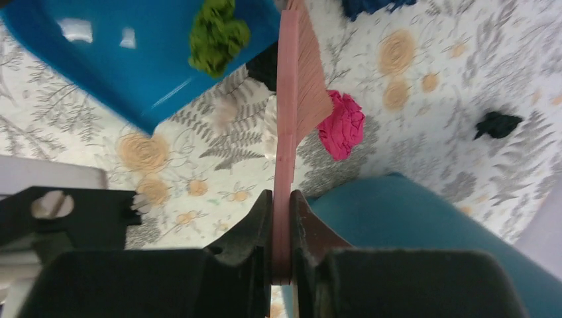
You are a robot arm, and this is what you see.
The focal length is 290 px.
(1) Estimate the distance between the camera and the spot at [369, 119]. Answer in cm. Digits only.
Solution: 28.8
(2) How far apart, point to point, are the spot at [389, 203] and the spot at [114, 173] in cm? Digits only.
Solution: 24.0
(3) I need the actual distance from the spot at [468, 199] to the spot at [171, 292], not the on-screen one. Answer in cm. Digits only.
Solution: 46.9
